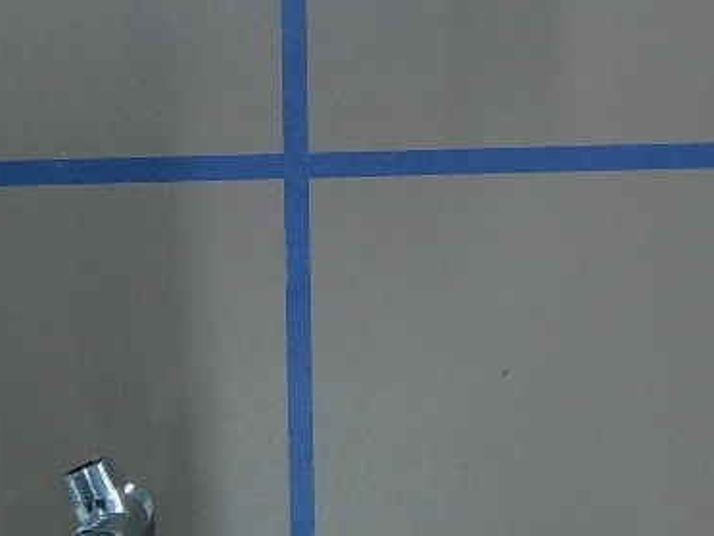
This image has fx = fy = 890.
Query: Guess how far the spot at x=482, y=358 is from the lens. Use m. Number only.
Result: 0.363
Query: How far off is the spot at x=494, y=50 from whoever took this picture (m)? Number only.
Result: 0.355
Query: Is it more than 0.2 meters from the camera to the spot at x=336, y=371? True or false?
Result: true
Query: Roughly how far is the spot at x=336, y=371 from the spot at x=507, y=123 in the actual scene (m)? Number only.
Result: 0.120
